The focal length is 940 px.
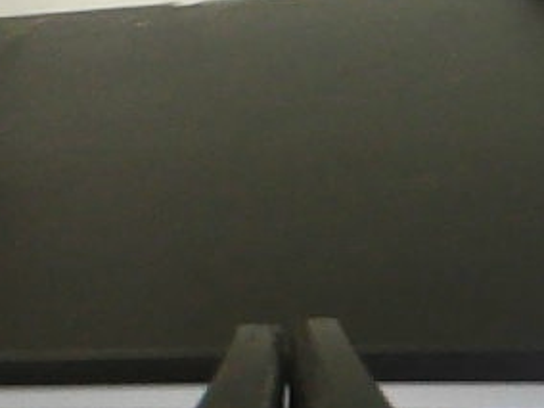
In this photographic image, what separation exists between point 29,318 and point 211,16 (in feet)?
2.14

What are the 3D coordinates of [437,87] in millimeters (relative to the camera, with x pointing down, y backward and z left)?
(-106, -850, -150)

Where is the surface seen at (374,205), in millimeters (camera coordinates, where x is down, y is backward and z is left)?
(1, -672, -73)

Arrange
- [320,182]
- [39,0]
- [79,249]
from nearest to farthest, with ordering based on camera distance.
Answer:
1. [79,249]
2. [320,182]
3. [39,0]

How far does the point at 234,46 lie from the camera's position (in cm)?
103.1

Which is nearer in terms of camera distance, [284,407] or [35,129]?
[284,407]

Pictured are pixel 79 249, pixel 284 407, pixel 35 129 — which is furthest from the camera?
pixel 35 129

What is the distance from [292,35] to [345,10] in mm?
92

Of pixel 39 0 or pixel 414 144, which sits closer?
pixel 414 144

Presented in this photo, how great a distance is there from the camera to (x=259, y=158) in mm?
768

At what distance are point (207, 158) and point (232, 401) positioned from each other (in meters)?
0.69

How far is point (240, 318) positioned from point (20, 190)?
321mm

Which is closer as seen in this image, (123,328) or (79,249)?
(123,328)

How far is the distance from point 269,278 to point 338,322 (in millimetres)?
71

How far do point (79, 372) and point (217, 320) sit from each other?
84 mm

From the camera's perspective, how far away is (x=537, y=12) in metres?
0.99

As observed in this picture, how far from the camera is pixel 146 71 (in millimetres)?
998

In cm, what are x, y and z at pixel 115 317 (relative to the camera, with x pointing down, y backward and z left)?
(6.6, -56.0, 9.2)

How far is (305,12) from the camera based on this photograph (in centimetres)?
110.6

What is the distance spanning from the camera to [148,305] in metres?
0.56

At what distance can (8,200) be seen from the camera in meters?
0.76

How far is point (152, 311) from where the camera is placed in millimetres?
557

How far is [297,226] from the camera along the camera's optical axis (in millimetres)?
661
